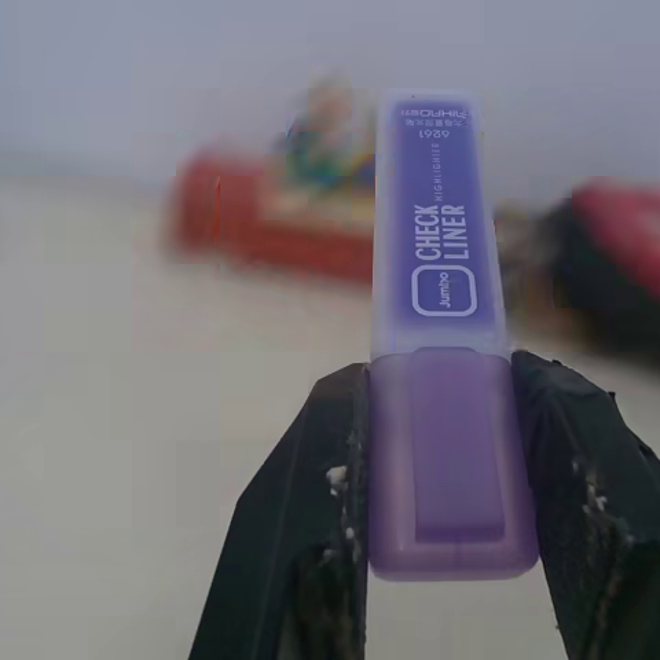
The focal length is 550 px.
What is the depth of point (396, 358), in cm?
9.5
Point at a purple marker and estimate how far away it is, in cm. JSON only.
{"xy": [448, 491], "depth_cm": 7.8}
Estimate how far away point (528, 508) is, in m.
0.078
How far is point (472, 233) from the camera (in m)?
0.111
